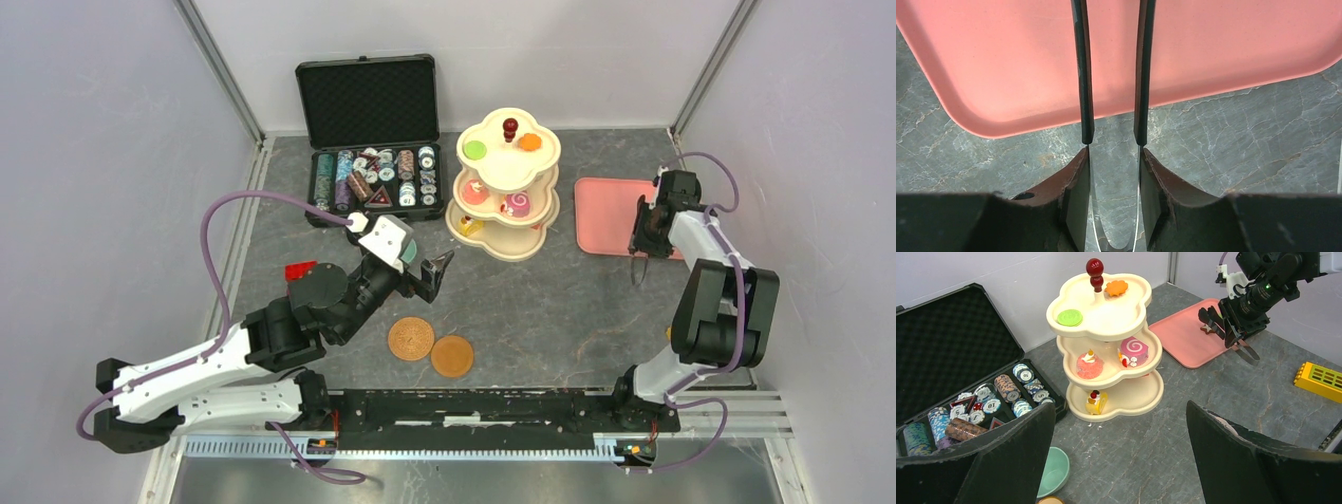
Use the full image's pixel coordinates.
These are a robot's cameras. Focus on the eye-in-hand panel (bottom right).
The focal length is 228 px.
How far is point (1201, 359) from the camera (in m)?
0.636
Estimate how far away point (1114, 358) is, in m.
0.485
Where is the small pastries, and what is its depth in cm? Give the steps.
Pixel: (1133, 352)
Opposite edges: (1118, 352), (1147, 352)
Size in pixels = 1147 − 1118 = 29 px
Actual size ≈ 6.0 cm
Distance from the camera = focal length × actual size / size in pixels = 228 × 6.0 / 29 = 47.2 cm
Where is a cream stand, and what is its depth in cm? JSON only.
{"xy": [1106, 352], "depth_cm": 48.5}
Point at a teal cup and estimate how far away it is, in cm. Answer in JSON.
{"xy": [1054, 470], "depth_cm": 46.5}
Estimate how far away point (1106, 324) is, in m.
0.391
